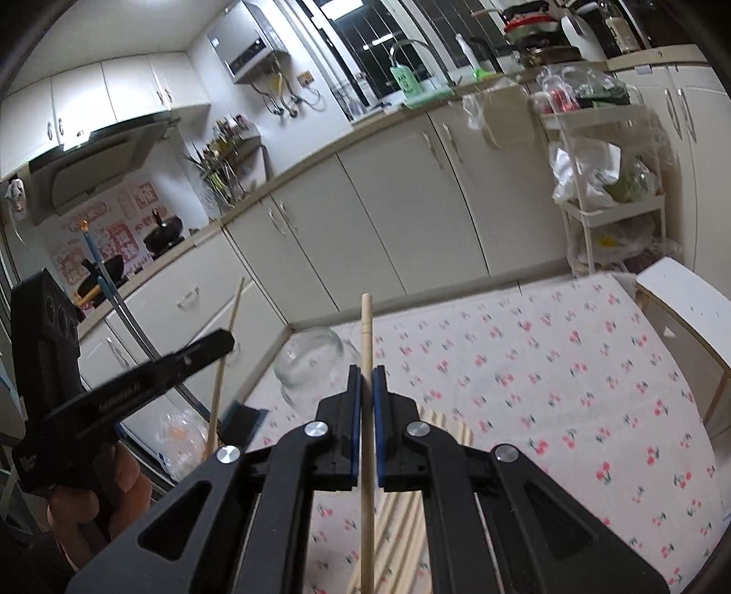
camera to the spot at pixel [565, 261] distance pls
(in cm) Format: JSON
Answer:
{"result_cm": 89.2}
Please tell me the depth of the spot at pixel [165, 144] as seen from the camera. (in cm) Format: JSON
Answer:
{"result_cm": 141.4}
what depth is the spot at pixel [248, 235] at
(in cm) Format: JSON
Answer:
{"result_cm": 129.4}
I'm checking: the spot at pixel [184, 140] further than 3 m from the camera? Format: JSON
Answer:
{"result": false}
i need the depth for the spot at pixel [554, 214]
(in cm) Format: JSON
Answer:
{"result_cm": 80.0}
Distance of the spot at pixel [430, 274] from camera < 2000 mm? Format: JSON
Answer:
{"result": true}
